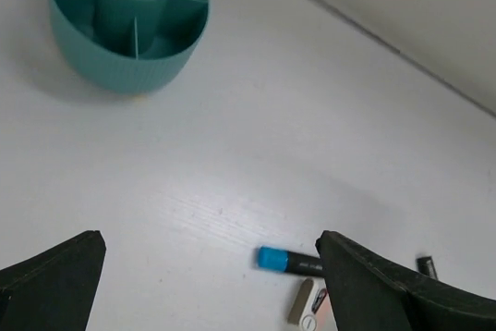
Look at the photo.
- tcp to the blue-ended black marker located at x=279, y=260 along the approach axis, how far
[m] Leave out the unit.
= 0.129
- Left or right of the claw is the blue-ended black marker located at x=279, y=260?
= right
